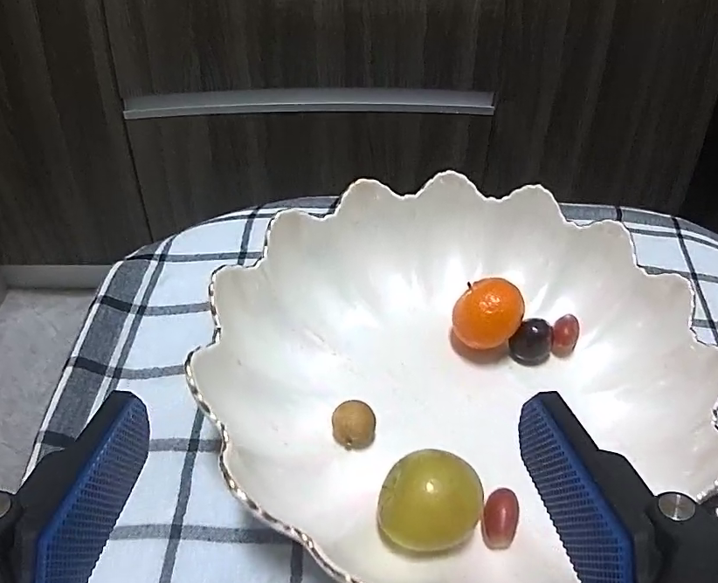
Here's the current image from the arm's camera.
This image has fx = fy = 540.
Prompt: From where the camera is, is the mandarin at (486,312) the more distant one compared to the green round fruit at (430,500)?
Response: yes

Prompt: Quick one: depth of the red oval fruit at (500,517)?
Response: 233 millimeters

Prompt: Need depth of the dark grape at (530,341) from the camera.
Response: 312 millimeters

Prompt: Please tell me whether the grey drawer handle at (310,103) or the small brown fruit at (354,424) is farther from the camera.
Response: the grey drawer handle

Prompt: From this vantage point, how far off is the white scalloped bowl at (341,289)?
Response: 340 millimeters

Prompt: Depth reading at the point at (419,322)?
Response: 347 millimeters

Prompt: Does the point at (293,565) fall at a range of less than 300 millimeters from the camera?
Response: yes

